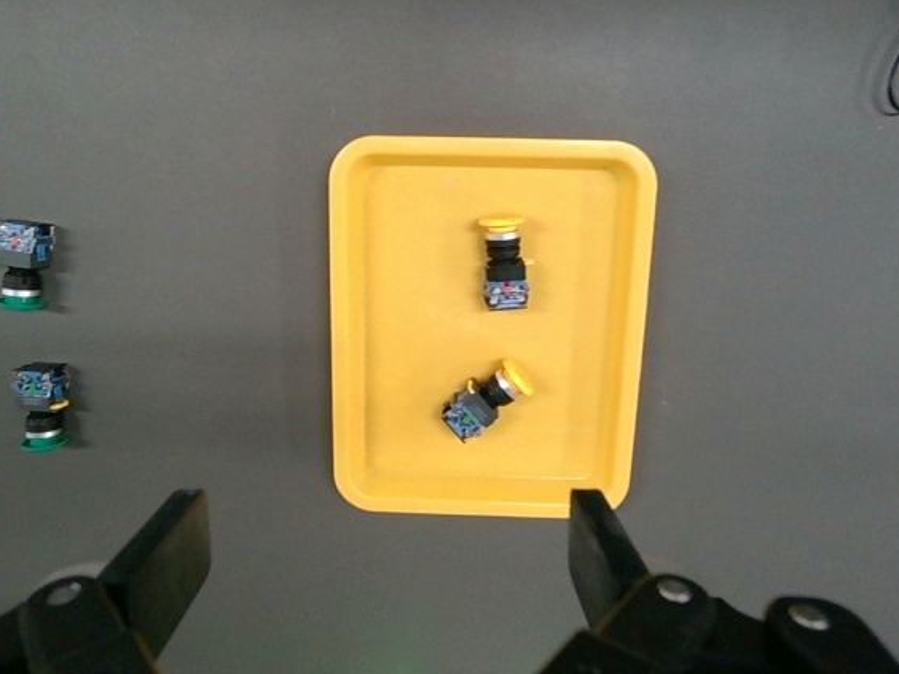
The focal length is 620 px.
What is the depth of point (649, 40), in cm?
49.7
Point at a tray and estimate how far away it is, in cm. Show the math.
Location: (415, 332)
Edge pixels: (485, 513), (494, 139)
Apparent size = √((494 - 485)² + (513 - 139)²) = 374 px
Actual size ≈ 32.8 cm
Distance = focal length · actual size / apparent size = 620 · 32.8 / 374 = 54.4 cm
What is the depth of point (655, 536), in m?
0.585
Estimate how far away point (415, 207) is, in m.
0.530
